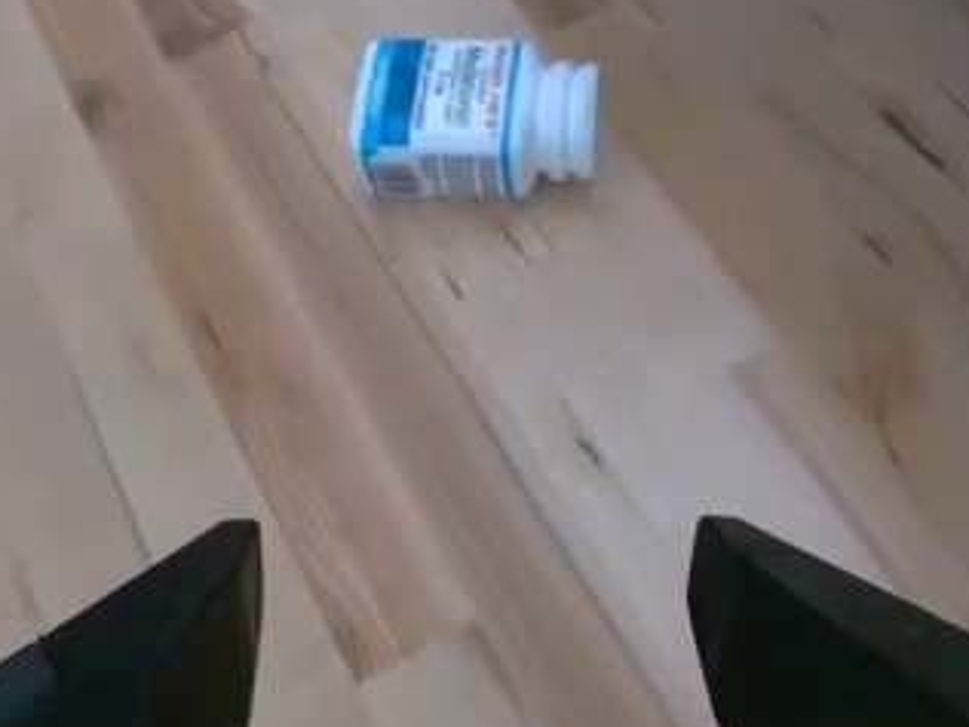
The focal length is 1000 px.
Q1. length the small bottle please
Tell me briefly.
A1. It comes to about 0.082 m.

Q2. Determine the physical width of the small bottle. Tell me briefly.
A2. 0.052 m, roughly.

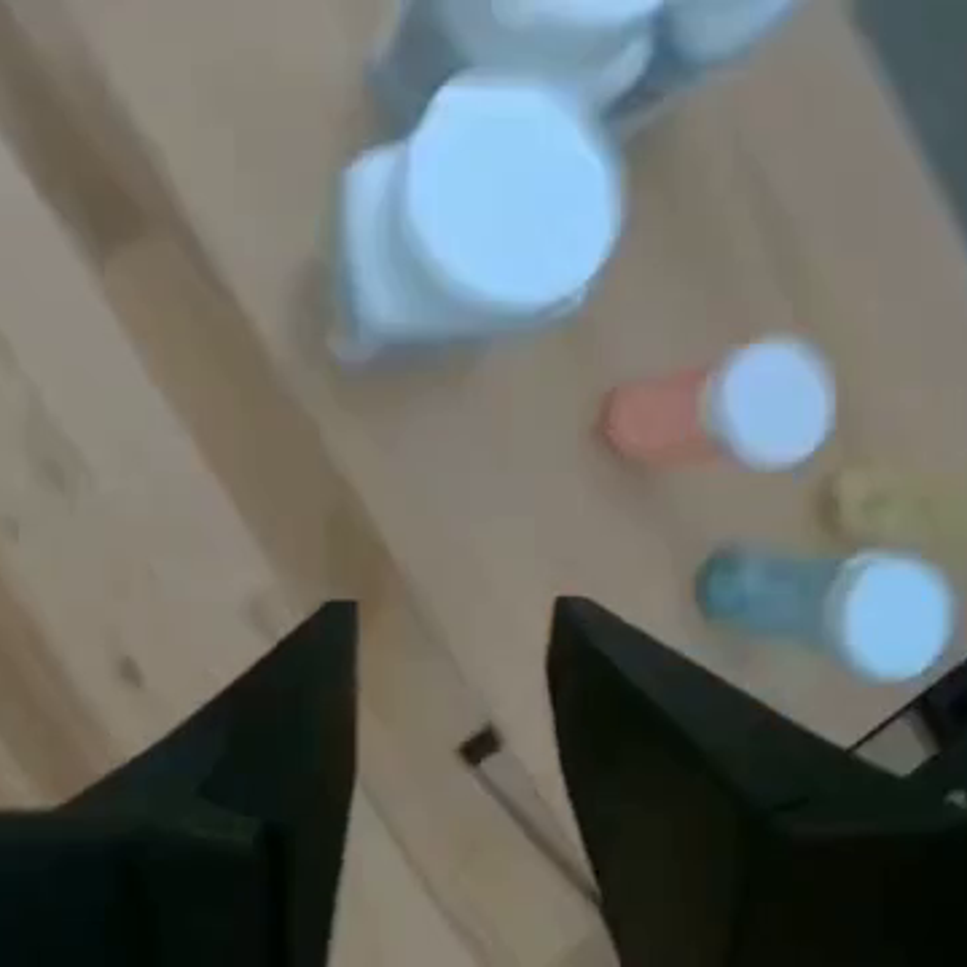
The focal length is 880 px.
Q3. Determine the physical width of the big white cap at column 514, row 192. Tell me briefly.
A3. 0.037 m, roughly.

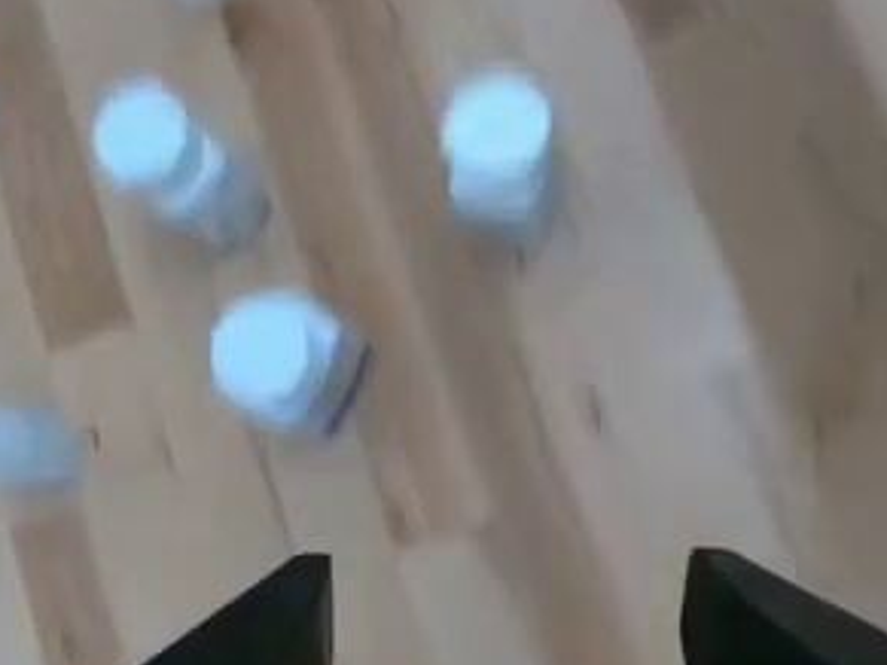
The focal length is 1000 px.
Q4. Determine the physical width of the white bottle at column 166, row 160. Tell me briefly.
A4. 0.037 m, roughly.

